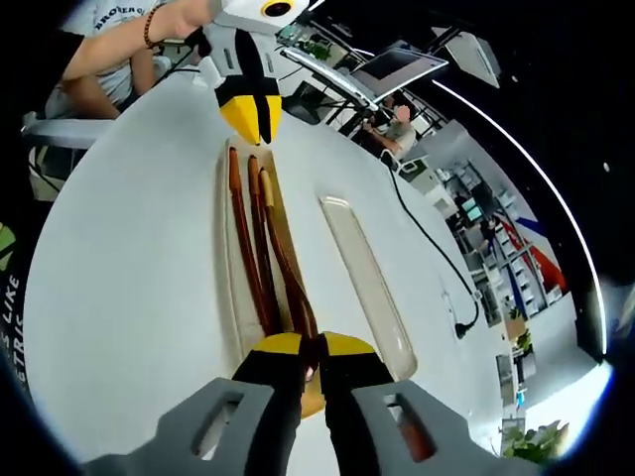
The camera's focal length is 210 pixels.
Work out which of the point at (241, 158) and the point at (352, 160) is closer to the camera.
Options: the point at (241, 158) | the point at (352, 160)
the point at (241, 158)
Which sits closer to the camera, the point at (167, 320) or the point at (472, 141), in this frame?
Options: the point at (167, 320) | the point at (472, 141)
the point at (167, 320)
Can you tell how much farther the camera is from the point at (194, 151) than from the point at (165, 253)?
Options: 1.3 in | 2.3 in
2.3 in
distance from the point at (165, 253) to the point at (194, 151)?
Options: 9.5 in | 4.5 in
4.5 in
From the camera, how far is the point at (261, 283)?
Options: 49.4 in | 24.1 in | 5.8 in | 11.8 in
5.8 in
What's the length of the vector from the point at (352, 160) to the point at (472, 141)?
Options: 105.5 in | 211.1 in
211.1 in
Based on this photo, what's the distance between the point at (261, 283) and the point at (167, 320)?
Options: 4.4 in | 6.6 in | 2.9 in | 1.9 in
2.9 in
